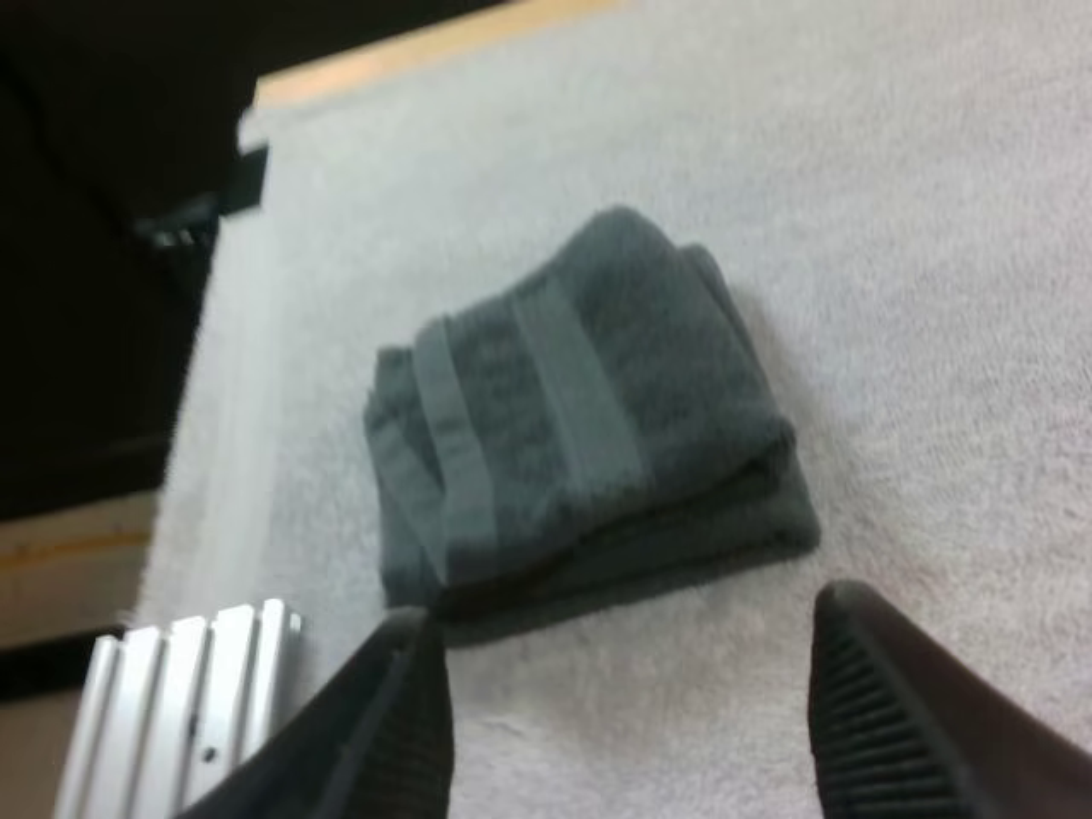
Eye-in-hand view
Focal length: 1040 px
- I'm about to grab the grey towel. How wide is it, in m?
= 0.16
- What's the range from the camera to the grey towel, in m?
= 0.39
